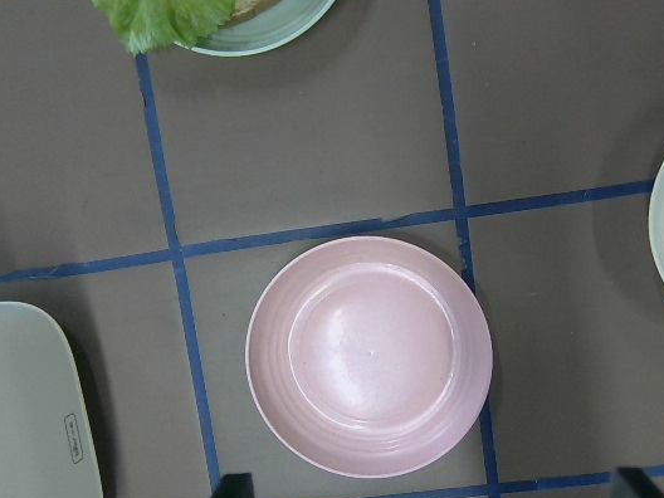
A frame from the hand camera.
The plate located at (370, 343), left of the hand or right of it?
=> left
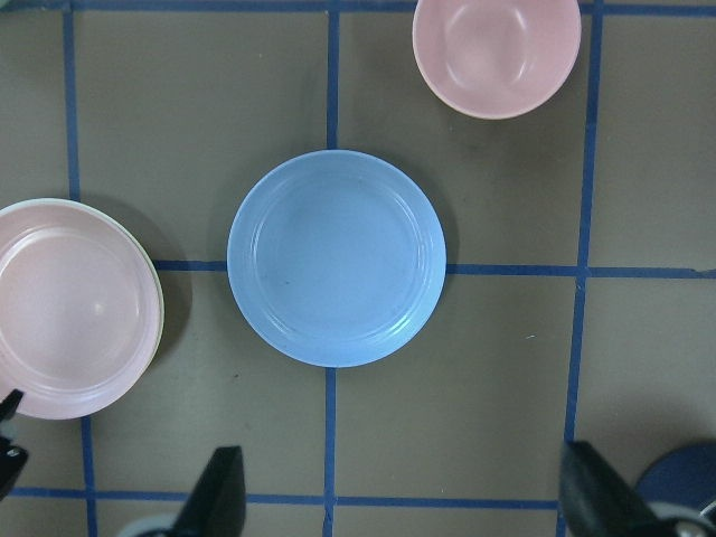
The pink plate located at (81, 291), left of the hand or right of it?
=> left
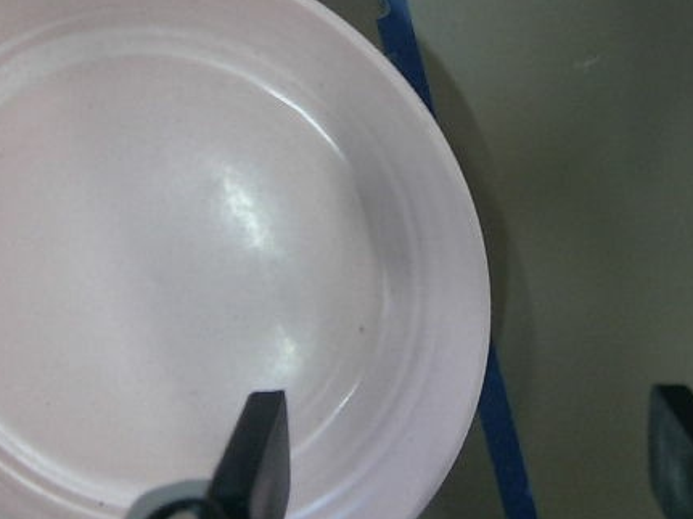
The plate located at (176, 196), left of the hand or right of it?
=> left
